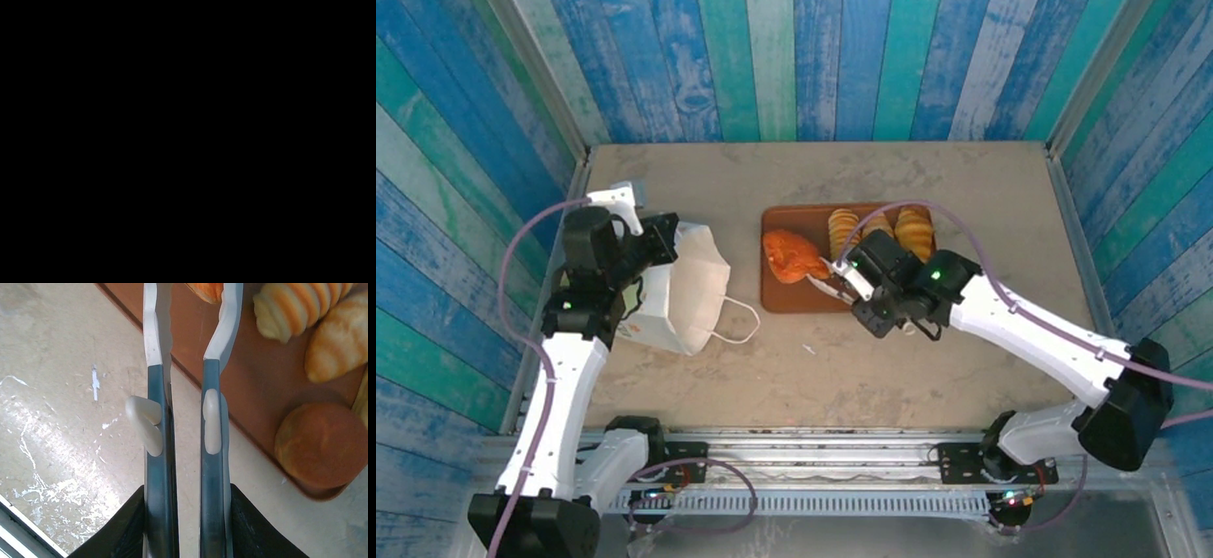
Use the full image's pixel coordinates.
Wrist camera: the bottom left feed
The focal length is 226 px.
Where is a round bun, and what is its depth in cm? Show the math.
Pixel: (319, 444)
Edges: (294, 477), (351, 411)
Apparent size = √((351 - 294)² + (477 - 411)²) = 87 px
Physical size ≈ 9.0 cm
Depth = focal length × physical size / apparent size = 226 × 9.0 / 87 = 23.4 cm
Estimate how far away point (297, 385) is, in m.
0.258
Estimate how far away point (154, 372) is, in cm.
9.8
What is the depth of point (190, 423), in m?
0.250
